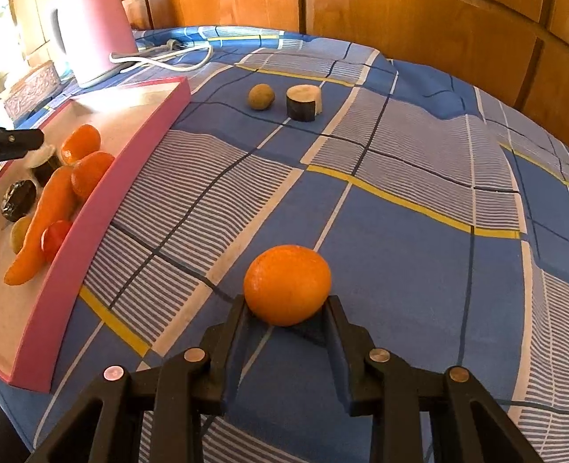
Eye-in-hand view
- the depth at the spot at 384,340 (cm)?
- 11.4 cm.
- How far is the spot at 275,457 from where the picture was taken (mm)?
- About 82 mm.
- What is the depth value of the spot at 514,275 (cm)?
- 12.0 cm, roughly.
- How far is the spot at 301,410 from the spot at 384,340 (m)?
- Roughly 0.049 m in a straight line.
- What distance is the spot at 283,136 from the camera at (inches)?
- Roughly 8.6 in.
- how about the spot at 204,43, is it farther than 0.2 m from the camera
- Yes.
